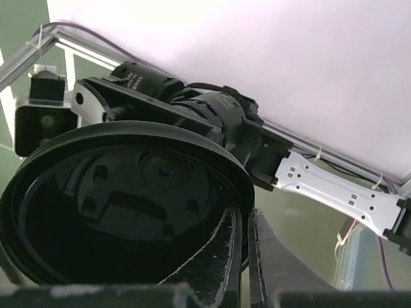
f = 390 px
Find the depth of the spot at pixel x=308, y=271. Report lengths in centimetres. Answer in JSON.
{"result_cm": 8.3}
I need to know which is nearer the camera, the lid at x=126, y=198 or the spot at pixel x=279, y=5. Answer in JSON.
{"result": "lid at x=126, y=198"}
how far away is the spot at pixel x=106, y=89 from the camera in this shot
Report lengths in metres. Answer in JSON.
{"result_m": 0.253}
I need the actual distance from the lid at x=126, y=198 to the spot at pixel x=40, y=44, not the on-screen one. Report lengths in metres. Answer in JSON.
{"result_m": 0.889}
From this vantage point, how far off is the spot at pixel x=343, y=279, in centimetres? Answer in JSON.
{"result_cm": 98.7}
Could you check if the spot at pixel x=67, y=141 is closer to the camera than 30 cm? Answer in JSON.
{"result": true}
